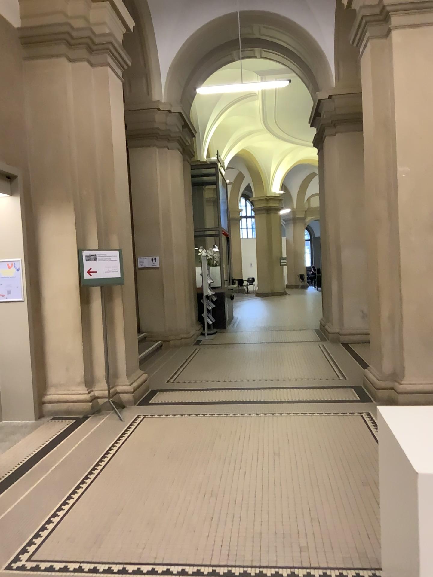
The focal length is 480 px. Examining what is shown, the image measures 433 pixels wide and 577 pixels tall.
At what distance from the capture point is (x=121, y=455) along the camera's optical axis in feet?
13.3

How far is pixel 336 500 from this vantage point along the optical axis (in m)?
3.13

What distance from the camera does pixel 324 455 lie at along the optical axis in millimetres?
3842

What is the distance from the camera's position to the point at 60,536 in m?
2.85

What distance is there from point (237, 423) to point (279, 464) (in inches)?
39.0

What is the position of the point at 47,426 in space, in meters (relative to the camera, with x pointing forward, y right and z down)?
(4.93, -1.74, 1.43)

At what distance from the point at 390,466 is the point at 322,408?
3431 millimetres

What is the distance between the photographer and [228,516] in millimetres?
3008

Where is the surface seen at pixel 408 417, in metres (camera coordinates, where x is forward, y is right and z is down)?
(1.71, 0.68, 0.46)

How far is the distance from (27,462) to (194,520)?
1.74 metres

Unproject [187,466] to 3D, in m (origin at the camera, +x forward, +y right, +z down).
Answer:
(3.77, -0.24, 1.41)

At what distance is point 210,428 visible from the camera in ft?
15.1

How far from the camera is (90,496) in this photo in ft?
11.0

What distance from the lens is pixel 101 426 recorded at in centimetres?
481

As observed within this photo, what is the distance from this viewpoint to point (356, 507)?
303cm
